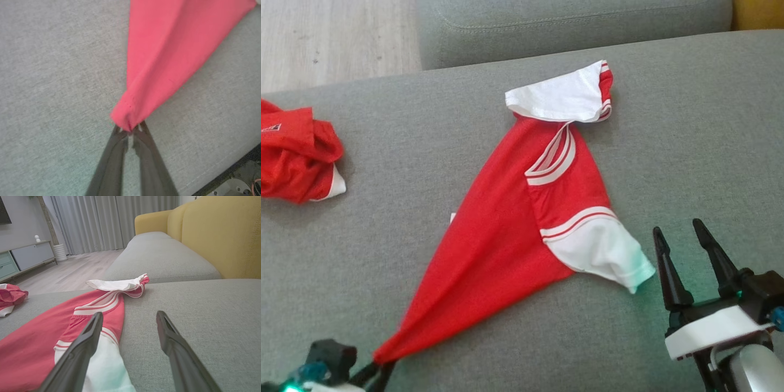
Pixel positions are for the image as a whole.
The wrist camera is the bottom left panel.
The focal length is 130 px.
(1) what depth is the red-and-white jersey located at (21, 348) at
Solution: 195 mm
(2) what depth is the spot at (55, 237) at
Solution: 3146 mm
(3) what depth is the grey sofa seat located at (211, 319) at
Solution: 238 mm
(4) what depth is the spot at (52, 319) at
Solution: 244 mm
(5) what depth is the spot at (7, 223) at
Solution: 2137 mm
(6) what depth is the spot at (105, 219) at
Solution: 3456 mm
